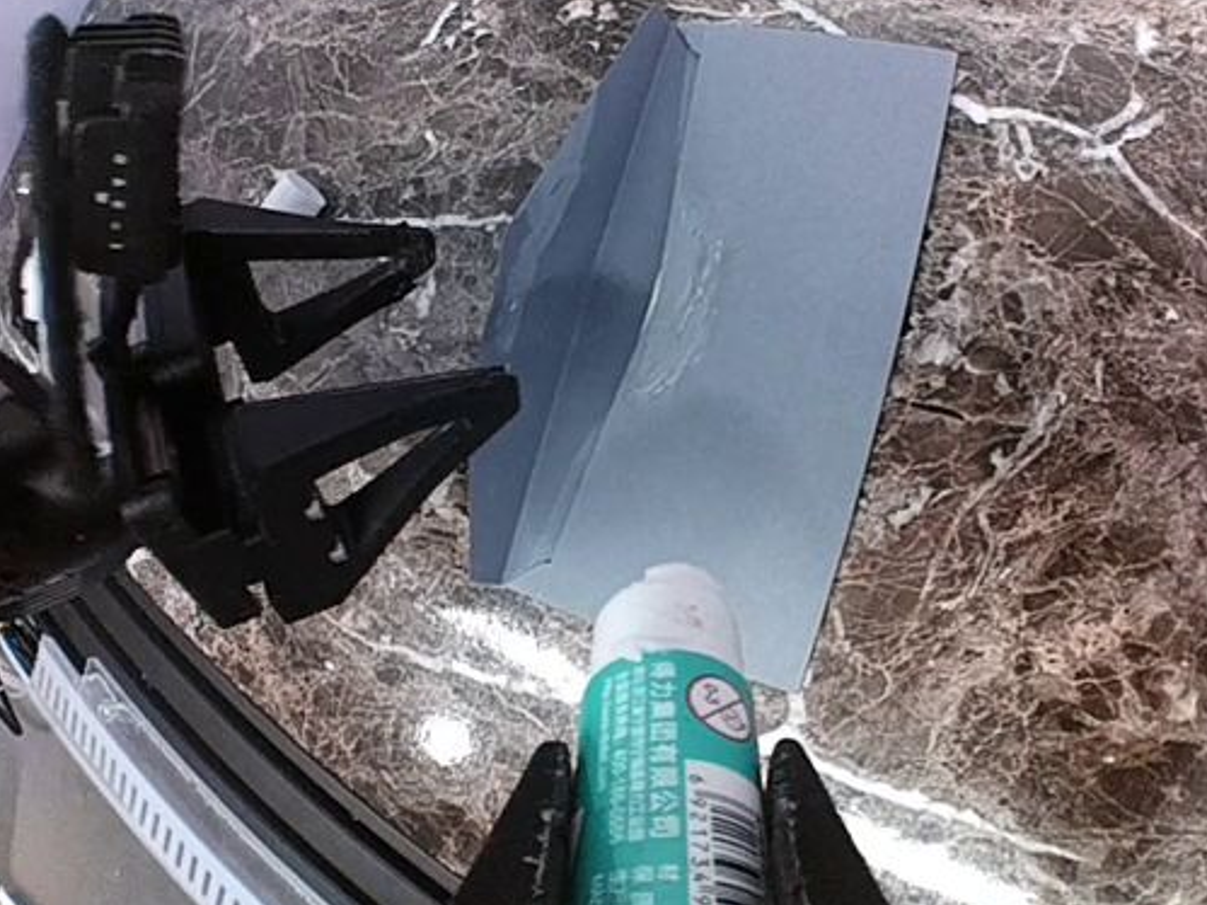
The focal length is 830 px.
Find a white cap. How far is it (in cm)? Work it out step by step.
Position in the image: (673, 608)
Endpoints: (597, 618), (730, 616)
Apparent span = sqrt((730 - 597)^2 + (618 - 616)^2) = 133 px
Physical span: about 1.8 cm
Distance from the camera = focal length * physical span / apparent span = 830 * 1.8 / 133 = 11.2 cm
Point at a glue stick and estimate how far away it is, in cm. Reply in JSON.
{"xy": [668, 862], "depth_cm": 6.8}
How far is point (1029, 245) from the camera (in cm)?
24.5
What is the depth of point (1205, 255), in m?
0.224
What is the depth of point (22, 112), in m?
0.514
